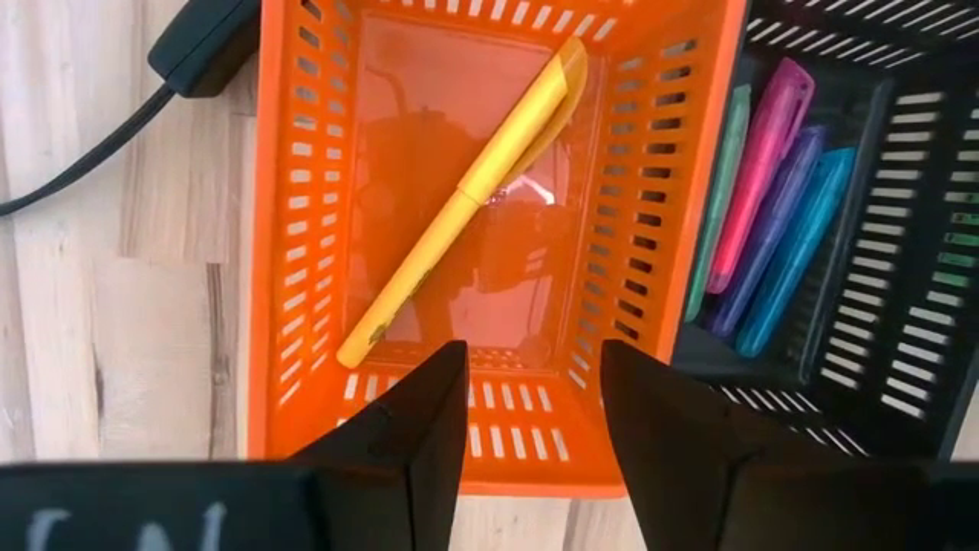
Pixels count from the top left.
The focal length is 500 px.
How big a vertical shift, in the tool frame, aims the gripper at the black tray at pixel (x=857, y=215)? (in meters) Answer: up 0.012
What about the blue marker at pixel (x=796, y=244), within 0.22m of the jaw tips? Answer: Yes.
Operator check: the black tray at pixel (x=857, y=215) left or right of TCP? Answer: right
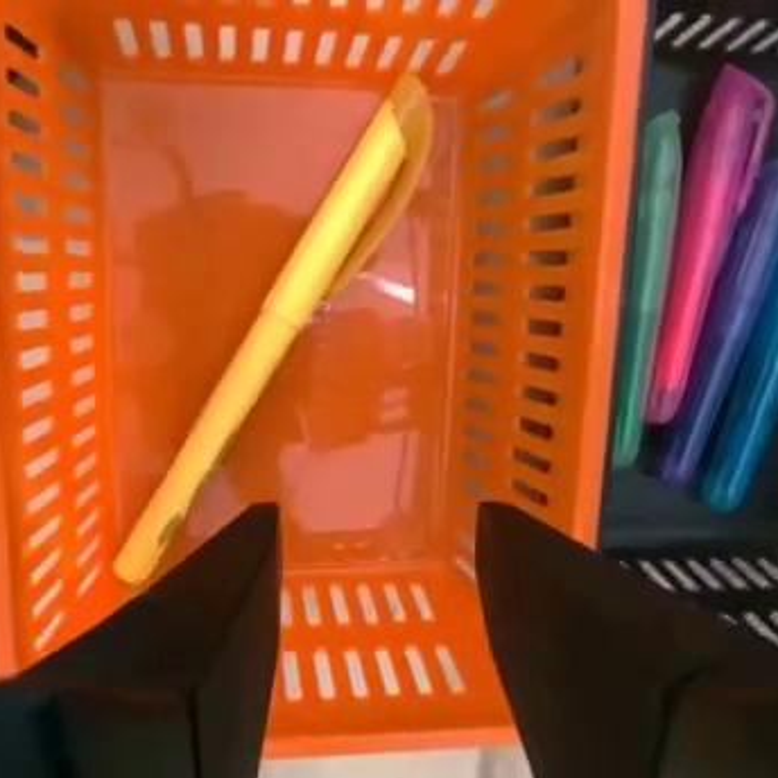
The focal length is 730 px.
How big a vertical shift, in the tool frame, aims the gripper at the orange tray at pixel (x=21, y=340)? (in meters) Answer: up 0.023
What about the yellow marker at pixel (x=279, y=322), within 0.1m of the jaw tips? Answer: Yes.
Operator check: the orange tray at pixel (x=21, y=340) left or right of TCP? Answer: left
